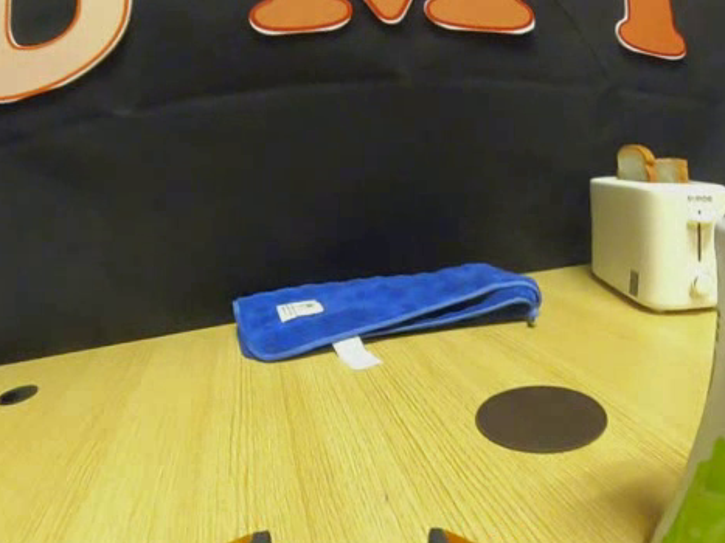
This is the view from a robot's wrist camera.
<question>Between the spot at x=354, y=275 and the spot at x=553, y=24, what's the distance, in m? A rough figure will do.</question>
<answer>0.47</answer>
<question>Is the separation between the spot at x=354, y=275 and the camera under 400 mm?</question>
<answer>Nope</answer>
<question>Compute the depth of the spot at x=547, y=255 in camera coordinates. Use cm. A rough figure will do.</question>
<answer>68</answer>
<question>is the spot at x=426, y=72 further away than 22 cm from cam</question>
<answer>Yep</answer>
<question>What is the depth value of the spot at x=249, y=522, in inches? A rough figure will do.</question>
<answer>10</answer>
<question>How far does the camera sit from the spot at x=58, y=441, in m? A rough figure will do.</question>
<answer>0.36</answer>
